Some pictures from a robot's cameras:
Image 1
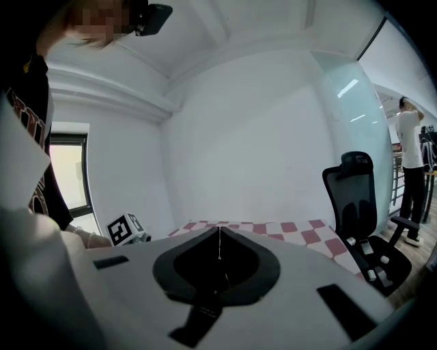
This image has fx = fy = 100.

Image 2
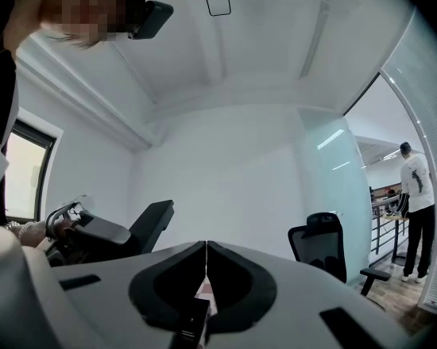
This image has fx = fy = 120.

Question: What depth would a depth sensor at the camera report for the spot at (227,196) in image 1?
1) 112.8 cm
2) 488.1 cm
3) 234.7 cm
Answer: 1

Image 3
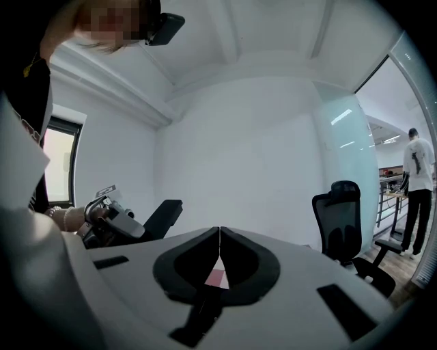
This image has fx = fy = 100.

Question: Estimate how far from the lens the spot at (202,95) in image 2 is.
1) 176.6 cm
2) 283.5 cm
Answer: 1

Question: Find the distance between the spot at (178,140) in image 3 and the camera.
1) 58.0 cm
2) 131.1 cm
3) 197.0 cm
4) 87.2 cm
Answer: 2

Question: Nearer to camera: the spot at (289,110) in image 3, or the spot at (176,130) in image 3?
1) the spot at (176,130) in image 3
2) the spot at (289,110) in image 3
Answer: 2

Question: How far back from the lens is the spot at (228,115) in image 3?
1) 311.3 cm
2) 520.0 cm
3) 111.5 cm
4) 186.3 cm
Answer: 3

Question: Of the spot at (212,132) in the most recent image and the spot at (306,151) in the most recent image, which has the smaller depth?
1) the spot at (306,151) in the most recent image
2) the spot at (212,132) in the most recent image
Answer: 1

